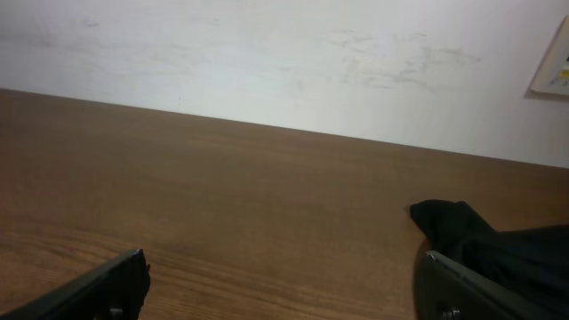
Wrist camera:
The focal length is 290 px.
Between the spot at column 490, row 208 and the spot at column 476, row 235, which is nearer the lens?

the spot at column 476, row 235

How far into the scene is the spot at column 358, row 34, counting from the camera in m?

0.528 m

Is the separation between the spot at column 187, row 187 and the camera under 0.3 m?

no

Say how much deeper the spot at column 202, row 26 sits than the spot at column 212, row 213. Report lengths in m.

0.191 m

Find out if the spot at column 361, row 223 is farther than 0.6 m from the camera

no

